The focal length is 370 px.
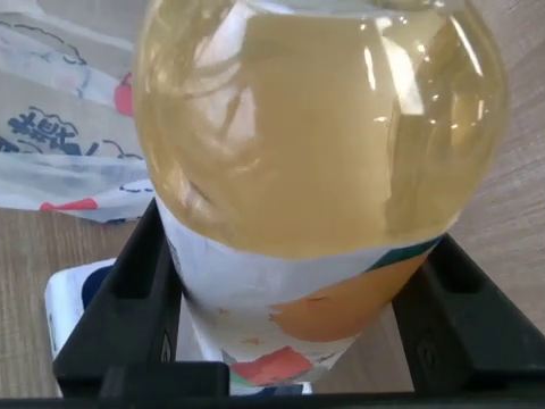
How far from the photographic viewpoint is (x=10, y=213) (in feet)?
0.640

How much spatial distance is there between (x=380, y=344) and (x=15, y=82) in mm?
312

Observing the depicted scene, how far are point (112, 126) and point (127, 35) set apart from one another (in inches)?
3.22

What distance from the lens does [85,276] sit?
0.504 ft

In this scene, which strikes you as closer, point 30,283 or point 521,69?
point 30,283

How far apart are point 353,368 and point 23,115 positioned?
276 mm

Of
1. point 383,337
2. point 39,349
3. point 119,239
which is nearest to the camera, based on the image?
point 39,349

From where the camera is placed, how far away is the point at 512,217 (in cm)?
32.7

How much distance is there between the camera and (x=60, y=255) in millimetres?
201

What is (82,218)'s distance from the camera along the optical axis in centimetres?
21.6

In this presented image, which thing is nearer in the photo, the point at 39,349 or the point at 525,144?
the point at 39,349

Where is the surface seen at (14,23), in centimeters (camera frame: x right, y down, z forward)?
(-16.9, -11.9, 23.0)

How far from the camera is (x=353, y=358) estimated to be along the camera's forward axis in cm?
27.3

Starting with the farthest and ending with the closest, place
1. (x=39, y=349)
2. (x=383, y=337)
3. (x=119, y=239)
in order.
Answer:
1. (x=383, y=337)
2. (x=119, y=239)
3. (x=39, y=349)

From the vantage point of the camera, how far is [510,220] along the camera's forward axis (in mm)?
329

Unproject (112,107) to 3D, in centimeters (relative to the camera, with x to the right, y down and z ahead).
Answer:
(-10.9, -6.6, 24.5)

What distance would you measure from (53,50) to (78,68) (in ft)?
0.064

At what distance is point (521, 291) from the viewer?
1.079 feet

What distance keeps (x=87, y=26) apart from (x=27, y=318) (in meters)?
0.202

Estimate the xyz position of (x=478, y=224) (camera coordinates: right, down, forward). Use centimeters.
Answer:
(18.6, 1.8, 35.0)

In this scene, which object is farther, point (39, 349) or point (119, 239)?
point (119, 239)

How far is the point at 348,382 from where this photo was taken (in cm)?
26.4
